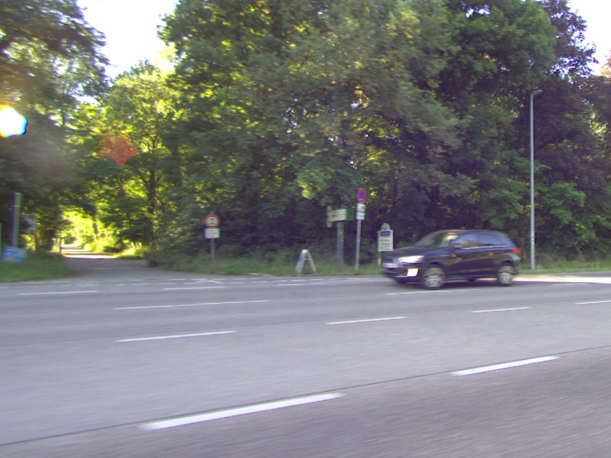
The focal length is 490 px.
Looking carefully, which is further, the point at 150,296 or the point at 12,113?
the point at 12,113

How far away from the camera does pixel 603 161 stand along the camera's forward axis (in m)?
26.0

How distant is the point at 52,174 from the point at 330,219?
11538 millimetres

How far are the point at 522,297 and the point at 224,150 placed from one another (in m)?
16.4

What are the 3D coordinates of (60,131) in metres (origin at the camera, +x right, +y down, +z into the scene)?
(-11.21, -4.38, 24.84)

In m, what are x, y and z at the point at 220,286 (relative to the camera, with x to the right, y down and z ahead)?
(-2.11, 1.43, 13.11)

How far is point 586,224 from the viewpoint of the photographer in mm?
27222

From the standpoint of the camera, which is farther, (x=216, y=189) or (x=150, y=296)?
(x=216, y=189)

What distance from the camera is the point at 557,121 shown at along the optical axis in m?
24.5

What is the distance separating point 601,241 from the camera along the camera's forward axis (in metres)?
28.2

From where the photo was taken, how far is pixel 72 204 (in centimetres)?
2255

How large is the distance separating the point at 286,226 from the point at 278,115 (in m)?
8.88

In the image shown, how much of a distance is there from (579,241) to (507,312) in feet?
76.4

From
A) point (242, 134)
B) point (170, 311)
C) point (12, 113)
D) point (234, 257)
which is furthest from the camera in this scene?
point (12, 113)

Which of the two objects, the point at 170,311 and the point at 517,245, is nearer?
the point at 170,311

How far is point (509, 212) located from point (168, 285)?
54.3 feet

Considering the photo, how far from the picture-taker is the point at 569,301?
987 centimetres

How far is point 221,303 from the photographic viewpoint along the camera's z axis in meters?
9.95

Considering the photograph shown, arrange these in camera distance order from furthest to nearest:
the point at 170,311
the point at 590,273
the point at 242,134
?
the point at 242,134 > the point at 590,273 > the point at 170,311

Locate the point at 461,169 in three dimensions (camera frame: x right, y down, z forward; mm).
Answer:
(7570, -2798, 23132)

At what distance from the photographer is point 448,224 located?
26897 millimetres

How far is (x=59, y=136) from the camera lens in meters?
23.5

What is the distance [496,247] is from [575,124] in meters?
15.2
